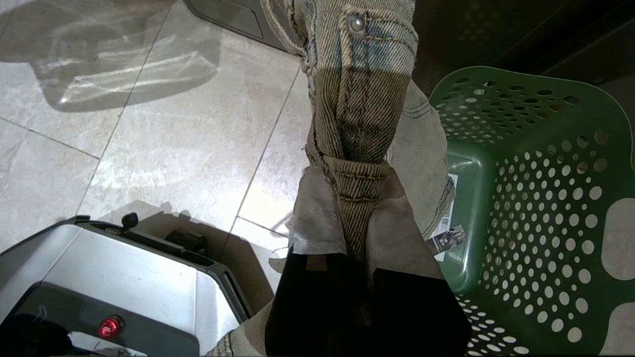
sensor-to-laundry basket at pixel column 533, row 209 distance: 55.7 cm
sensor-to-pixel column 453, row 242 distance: 69.4 cm
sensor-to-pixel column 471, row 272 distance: 67.5 cm
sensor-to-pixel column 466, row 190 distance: 70.8 cm
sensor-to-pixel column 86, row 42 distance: 75.5 cm
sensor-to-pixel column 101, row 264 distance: 47.4 cm
